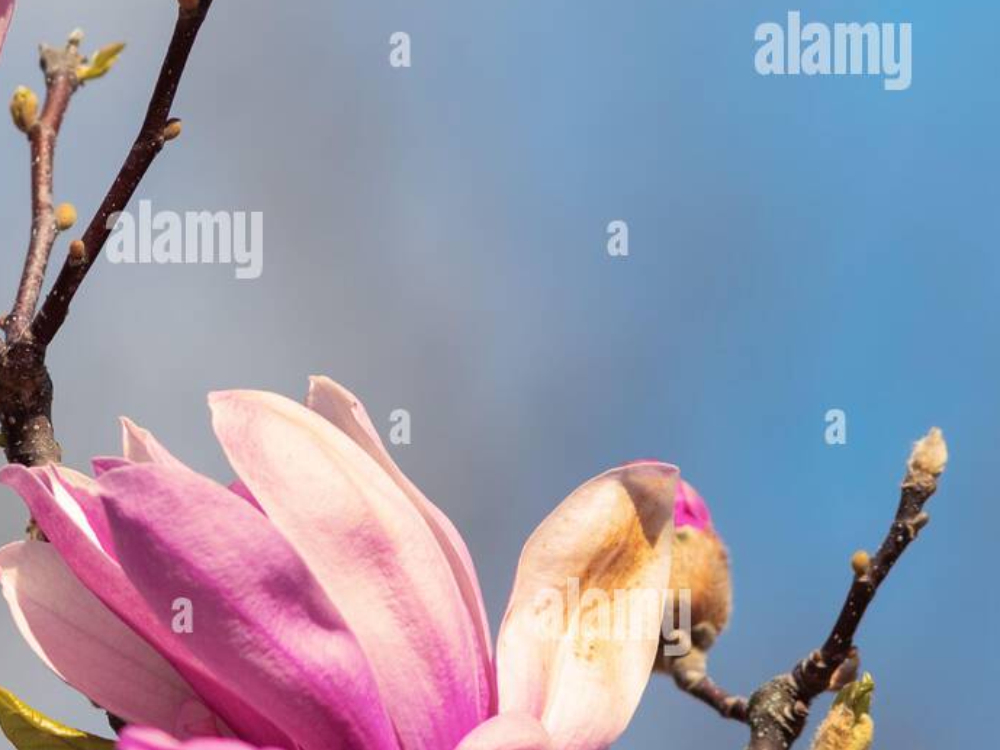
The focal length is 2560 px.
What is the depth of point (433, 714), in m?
0.44
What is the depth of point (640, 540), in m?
0.47
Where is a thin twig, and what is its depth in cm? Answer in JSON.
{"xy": [823, 662], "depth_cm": 53.4}
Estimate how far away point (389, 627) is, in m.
0.44
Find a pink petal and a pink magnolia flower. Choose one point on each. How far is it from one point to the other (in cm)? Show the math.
Pink petal: pixel (366, 567), depth ≈ 43.8 cm
Pink magnolia flower: pixel (328, 620), depth ≈ 42.8 cm
Gap across the image ≈ 1.1 cm
Depth gap = 43.8 - 42.8 = 1.0 cm
Straight-line distance = √(gap across the image² + depth gap²) = √(1.1² + 1.0²) = 1.5 cm
